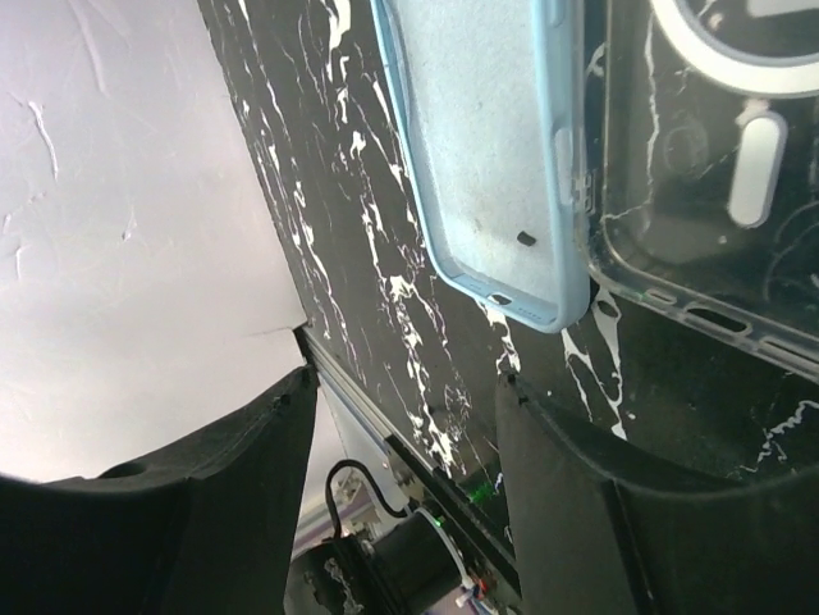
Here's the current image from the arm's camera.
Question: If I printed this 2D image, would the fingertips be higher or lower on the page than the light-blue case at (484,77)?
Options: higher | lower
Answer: lower

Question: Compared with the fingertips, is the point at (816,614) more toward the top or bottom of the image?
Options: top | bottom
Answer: bottom

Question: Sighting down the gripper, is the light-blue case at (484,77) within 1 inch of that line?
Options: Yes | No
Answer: No

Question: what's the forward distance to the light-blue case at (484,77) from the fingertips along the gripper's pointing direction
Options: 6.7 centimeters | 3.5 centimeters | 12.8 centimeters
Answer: 6.7 centimeters

